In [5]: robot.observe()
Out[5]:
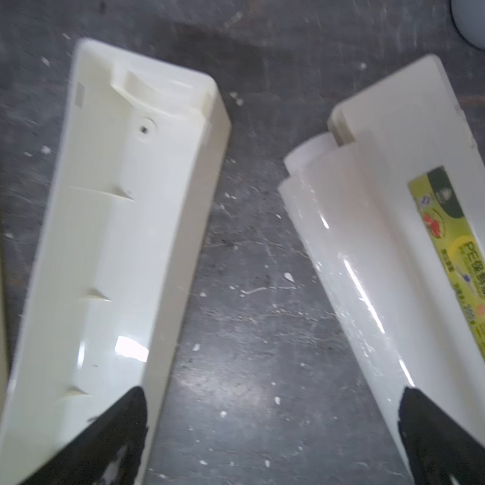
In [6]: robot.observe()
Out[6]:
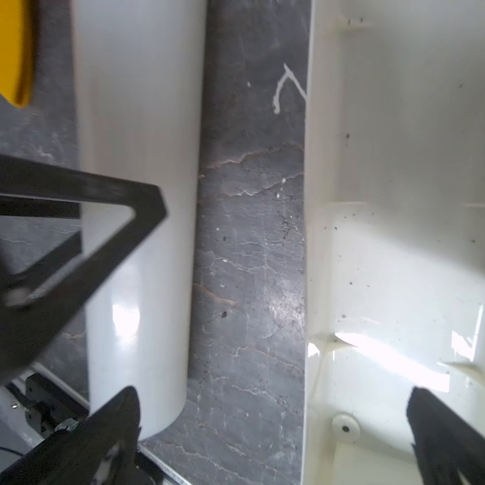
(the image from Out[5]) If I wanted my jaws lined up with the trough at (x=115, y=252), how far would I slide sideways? Left by 15.0 cm
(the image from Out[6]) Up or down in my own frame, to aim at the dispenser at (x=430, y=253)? Up
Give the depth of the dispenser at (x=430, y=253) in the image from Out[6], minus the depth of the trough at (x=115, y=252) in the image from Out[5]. -9.3 cm
